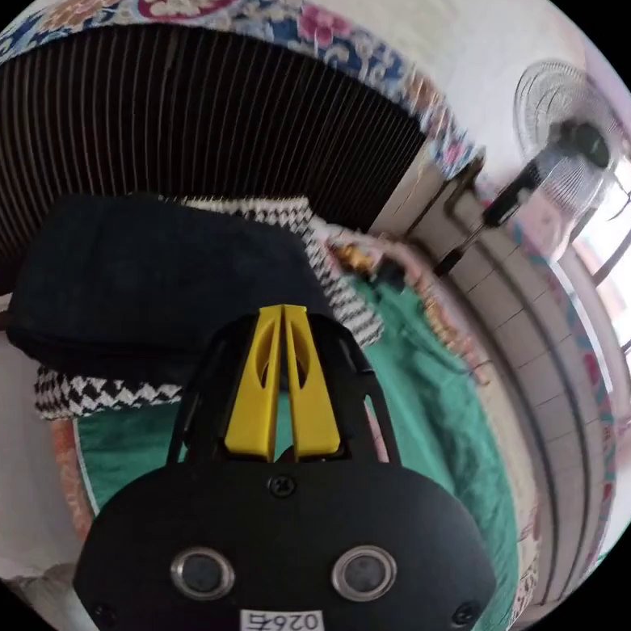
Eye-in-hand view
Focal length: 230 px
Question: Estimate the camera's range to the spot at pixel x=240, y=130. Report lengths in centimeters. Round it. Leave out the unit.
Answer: 42

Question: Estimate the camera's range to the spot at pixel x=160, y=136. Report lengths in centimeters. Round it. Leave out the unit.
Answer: 32

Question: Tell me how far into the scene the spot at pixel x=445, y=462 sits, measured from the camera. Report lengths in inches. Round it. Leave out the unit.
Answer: 20

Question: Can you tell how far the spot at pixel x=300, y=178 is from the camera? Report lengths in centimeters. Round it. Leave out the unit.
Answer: 63

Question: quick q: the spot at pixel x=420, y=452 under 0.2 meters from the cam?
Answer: no

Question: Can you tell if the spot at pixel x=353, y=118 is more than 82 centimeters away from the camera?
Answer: no

